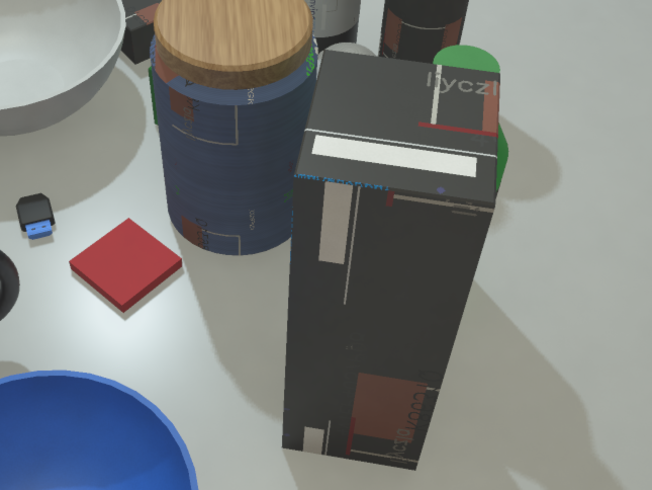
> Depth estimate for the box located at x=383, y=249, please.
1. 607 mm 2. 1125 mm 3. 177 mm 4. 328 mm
4
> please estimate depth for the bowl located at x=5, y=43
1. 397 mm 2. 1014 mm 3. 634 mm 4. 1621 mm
3
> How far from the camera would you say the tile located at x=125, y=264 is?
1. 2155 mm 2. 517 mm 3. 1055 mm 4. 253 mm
2
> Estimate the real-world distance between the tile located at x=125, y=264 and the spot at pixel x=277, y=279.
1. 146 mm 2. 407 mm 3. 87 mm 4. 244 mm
3
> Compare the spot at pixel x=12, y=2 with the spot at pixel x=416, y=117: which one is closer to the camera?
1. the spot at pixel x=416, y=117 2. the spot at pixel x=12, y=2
1
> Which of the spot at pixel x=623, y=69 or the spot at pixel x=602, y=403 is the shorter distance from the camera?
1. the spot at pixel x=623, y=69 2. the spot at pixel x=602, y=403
2
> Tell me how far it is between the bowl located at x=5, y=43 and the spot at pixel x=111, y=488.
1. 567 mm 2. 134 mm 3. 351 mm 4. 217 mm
3
